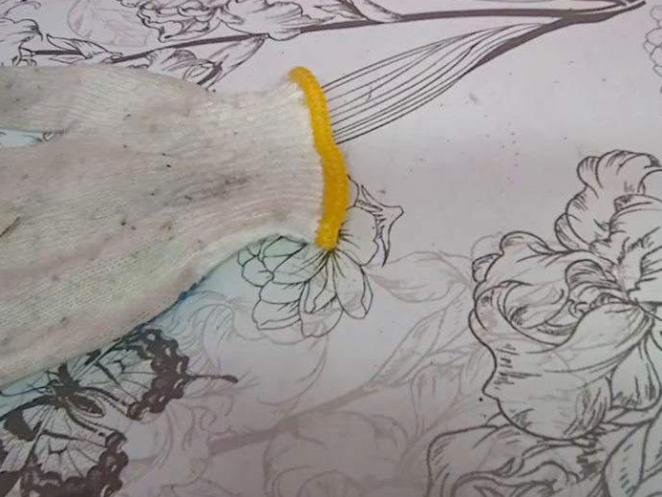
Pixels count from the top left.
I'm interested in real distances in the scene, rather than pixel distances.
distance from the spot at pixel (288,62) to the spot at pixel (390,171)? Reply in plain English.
The distance is about 7.6 centimetres.

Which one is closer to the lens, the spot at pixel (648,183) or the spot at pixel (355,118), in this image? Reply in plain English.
Looks like the spot at pixel (648,183).

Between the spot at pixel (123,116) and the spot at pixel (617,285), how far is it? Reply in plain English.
Roughly 19.2 centimetres in a straight line.

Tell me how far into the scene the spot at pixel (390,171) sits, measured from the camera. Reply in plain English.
23.5 centimetres from the camera.

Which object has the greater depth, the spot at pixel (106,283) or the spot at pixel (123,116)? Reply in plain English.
It would be the spot at pixel (123,116).

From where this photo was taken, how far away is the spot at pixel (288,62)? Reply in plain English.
That's 27.8 centimetres.

